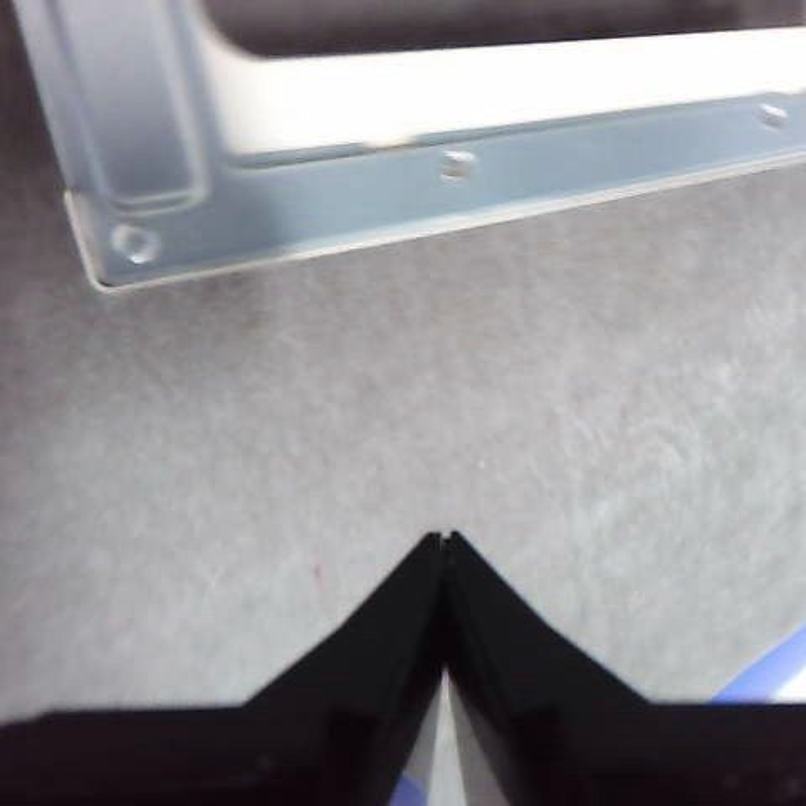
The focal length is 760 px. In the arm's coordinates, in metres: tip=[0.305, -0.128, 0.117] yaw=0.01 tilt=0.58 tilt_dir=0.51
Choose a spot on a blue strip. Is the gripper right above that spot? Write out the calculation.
Blue strip: at (759, 680)
Spot straight below the gripper: (258, 480)
Error right in the picture ≈ 0.252 m
Error up in the picture ≈ -0.130 m
Picture right, in the arm's axes = (cos(yaw), sin(yaw)) = (cos(0.01), sin(0.01)) = (1.000, 0.010)
Picture up, in the arm's axes = (-sin(yaw), cos(yaw)) = (-0.010, 1.000)
Move = error right * picture right + error up * picture up = 0.252 * (1.000, 0.010) + (-0.130) * (-0.010, 1.000) = (0.253, -0.127) m
Target = tip + move = (0.305, -0.128) + (0.253, -0.127) = (0.558, -0.255) m
Length of the move = sqrt(0.253^2 + (-0.127)^2) = 0.283 m
Lined up (within 0.02 m)? 0.283 >= 0.02, so no
